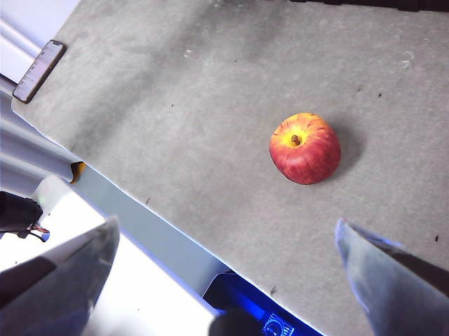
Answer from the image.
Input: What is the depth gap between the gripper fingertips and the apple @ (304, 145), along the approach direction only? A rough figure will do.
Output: 7 inches
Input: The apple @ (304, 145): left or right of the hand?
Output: right
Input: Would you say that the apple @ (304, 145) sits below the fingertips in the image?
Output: no
